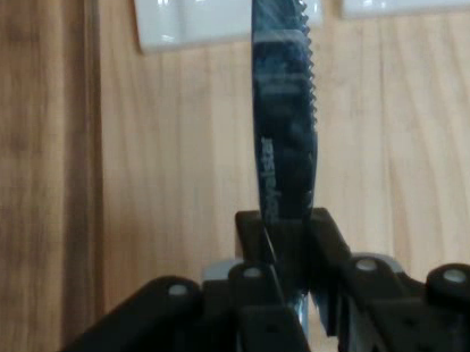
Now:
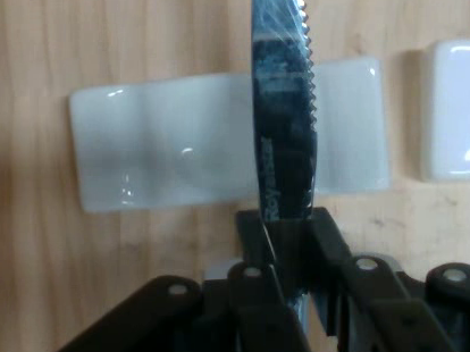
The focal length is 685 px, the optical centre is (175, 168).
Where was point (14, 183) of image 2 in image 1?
[96, 39]
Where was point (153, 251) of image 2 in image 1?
[183, 74]
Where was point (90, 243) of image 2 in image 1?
[144, 72]
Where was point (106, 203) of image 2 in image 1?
[155, 40]
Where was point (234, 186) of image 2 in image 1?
[231, 25]
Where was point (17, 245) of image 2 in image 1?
[99, 76]
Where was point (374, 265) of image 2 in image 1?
on the gripper
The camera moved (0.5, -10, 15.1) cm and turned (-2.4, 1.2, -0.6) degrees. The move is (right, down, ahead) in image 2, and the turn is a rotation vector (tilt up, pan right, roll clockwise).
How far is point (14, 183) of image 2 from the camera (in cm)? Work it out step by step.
Match in image 1: (96, 39)
Lens distortion: small
With the camera's turn undone = (96, 39) rotated by (2.4, -1.2, 0.6) degrees = (82, 8)
Shift in y = 8 - 183 = -175 px
Pixels from centre = 8 - 168 = -160 px
Depth = (focal length * move down - pixels from centre * move ahead) / shift = (685 * (-10) - (-160) * 15.1) / (-175) = (-6850 - (-2416)) / (-175) = -4434 / (-175) = 25.3 cm
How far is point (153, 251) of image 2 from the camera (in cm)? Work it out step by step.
Match in image 1: (183, 74)
Lens distortion: small
With the camera's turn undone = (183, 74) rotated by (2.4, -1.2, 0.6) degrees = (170, 45)
Shift in y = 45 - 251 = -206 px
Pixels from centre = 45 - 168 = -123 px
Depth = (focal length * move down - pixels from centre * move ahead) / shift = (685 * (-10) - (-123) * 15.1) / (-206) = (-6850 - (-1857.3)) / (-206) = -4992.7 / (-206) = 24.2 cm
